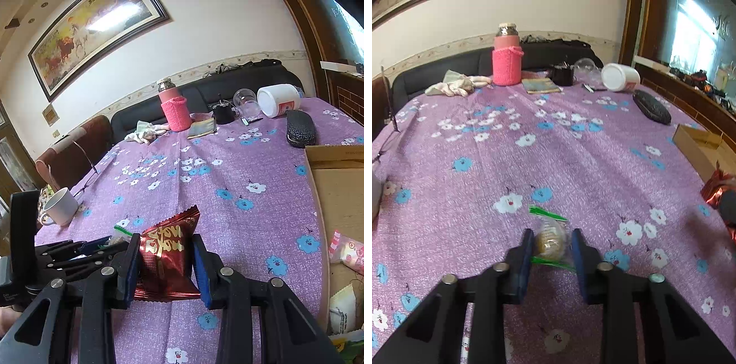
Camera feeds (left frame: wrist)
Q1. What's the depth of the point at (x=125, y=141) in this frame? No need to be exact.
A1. Approximately 71 cm.

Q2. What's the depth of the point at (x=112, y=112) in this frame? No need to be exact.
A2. Approximately 177 cm.

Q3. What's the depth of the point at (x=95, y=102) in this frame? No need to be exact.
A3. Approximately 170 cm.

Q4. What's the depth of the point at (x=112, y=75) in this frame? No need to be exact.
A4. Approximately 149 cm.

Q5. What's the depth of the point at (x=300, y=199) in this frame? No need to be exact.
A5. Approximately 18 cm.

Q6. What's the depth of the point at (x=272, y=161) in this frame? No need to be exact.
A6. Approximately 26 cm.

